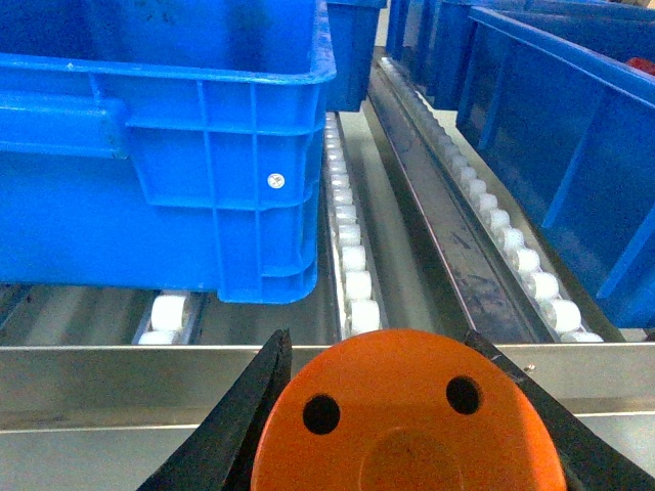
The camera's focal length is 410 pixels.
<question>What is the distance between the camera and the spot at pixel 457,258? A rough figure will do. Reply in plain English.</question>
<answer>The camera's distance to the spot at pixel 457,258 comes out to 35 centimeters.</answer>
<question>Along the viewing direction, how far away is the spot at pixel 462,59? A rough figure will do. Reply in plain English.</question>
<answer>In camera coordinates, the spot at pixel 462,59 has a depth of 63 centimeters.</answer>
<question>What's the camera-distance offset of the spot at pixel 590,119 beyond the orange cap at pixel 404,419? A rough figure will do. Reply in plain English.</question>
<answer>Measured from the camera, the spot at pixel 590,119 sits behind the orange cap at pixel 404,419 by 29 centimeters.</answer>
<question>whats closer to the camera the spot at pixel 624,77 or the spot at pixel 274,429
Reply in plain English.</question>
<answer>Depth-wise, of the spot at pixel 624,77 and the spot at pixel 274,429, the nearer is the spot at pixel 274,429.</answer>
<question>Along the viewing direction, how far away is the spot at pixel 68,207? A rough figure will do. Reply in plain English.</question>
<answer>From the lens, the spot at pixel 68,207 is about 25 centimeters away.</answer>
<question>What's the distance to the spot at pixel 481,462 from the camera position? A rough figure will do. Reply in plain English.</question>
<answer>Relative to the camera, the spot at pixel 481,462 sits at a depth of 6 centimeters.</answer>
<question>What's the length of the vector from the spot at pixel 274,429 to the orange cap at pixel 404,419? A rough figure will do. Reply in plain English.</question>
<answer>A straight line from the spot at pixel 274,429 to the orange cap at pixel 404,419 would be 2 centimeters long.</answer>
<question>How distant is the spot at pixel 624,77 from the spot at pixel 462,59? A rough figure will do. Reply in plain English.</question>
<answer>Measured in 3D, the distance from the spot at pixel 462,59 to the spot at pixel 624,77 is 36 centimeters.</answer>
